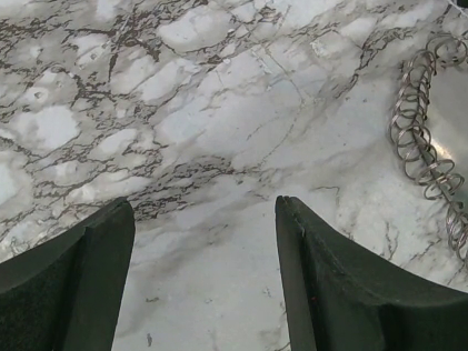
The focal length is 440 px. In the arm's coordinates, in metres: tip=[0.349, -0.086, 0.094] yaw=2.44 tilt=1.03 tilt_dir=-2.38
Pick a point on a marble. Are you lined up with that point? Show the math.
Marble: pixel (185, 47)
Going straight down, the gripper lands at: (184, 209)
Gap right in the image ≈ 0.000 m
Gap up in the image ≈ 0.087 m
Image right, in the arm's axes = (cos(yaw), sin(yaw)) = (cos(2.44), sin(2.44)) = (-0.764, 0.645)
Image up, in the arm's axes = (-sin(yaw), cos(yaw)) = (-0.645, -0.764)
Move = gap right × image right + gap up × image up = 0.000 × (-0.764, 0.645) + 0.087 × (-0.645, -0.764) = (-0.056, -0.066) m
Target = tip + move = (0.349, -0.086) + (-0.056, -0.066) = (0.293, -0.152) m
Distance to move = √((-0.056)² + (-0.066)²) = 0.087 m
Lined up (within 0.02 m)? 0.087 ≥ 0.02, so no
